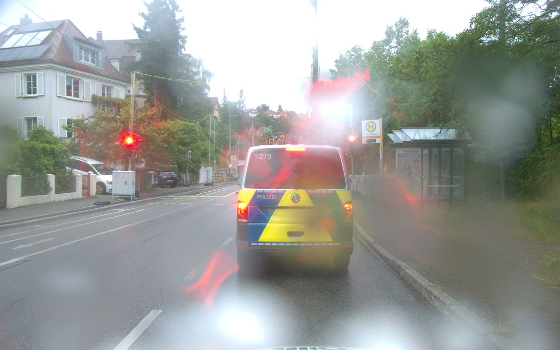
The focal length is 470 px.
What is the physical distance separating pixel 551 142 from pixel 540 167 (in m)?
1.01

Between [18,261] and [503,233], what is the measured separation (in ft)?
32.0

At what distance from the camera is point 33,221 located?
45.3 ft

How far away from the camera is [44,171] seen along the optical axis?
19.4m

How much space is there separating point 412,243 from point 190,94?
4317 cm

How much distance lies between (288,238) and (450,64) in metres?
8.29

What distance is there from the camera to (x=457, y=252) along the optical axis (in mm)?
8453

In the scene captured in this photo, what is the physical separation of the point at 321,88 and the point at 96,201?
40657 mm

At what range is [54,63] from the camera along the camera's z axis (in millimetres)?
33284

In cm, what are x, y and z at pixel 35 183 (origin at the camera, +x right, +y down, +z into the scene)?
(-982, 43, 1858)

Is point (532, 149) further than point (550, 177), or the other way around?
point (532, 149)

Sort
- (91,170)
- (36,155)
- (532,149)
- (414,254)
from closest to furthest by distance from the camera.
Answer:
1. (414,254)
2. (532,149)
3. (36,155)
4. (91,170)

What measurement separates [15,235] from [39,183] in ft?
28.7

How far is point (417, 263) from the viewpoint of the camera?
7447mm

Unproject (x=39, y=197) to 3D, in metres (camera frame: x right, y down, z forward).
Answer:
(-9.68, 0.96, 18.59)

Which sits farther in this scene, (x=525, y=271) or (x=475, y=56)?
(x=475, y=56)

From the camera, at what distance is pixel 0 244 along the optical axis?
9381 millimetres

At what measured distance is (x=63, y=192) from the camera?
20.9 meters

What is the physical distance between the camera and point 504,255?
8.31 metres

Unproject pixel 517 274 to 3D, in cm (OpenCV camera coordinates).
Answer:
(320, 134, 648)

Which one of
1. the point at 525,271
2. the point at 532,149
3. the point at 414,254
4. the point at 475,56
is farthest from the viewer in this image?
the point at 532,149

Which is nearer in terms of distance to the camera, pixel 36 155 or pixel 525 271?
pixel 525 271

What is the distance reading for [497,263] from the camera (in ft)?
24.2
